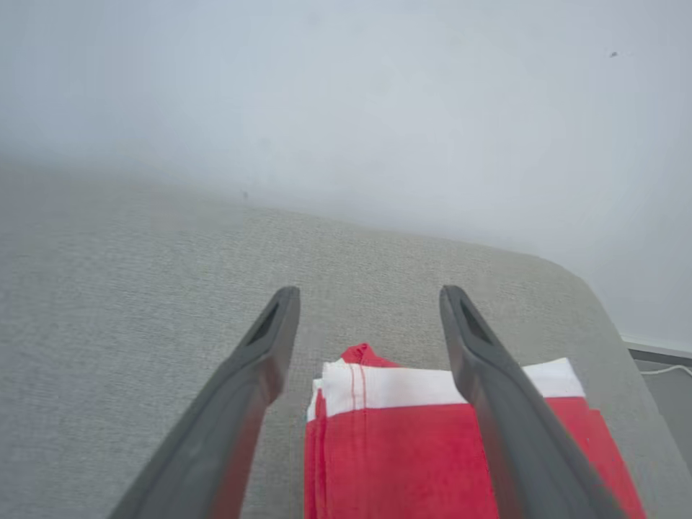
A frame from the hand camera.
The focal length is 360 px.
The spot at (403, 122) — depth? The camera sees the spot at (403, 122) at a depth of 0.426 m.
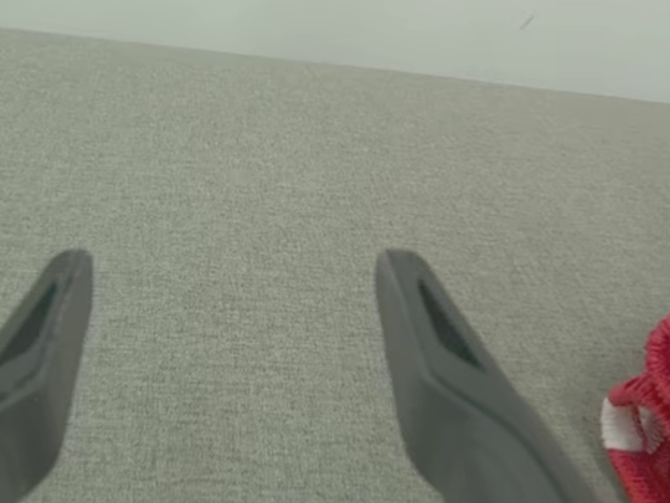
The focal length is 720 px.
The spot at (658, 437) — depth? The camera sees the spot at (658, 437) at a depth of 0.252 m.
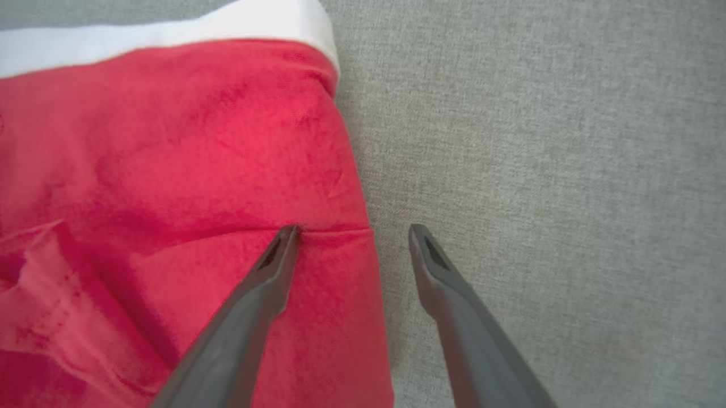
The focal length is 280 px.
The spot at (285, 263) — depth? The camera sees the spot at (285, 263) at a depth of 0.088 m.
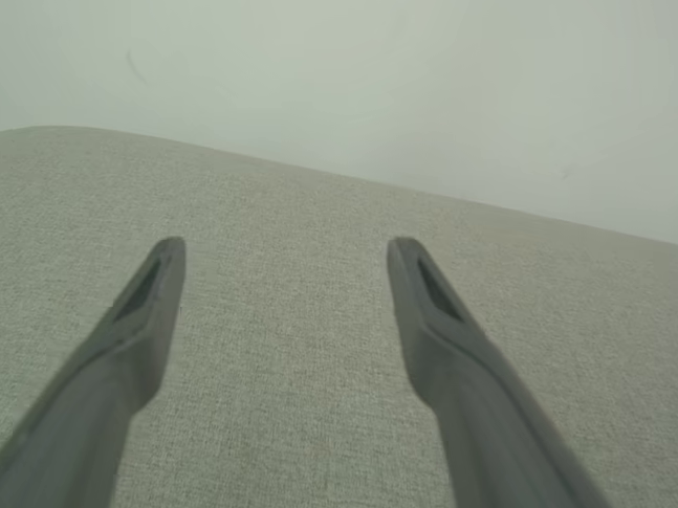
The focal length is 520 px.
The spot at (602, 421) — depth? The camera sees the spot at (602, 421) at a depth of 0.291 m.
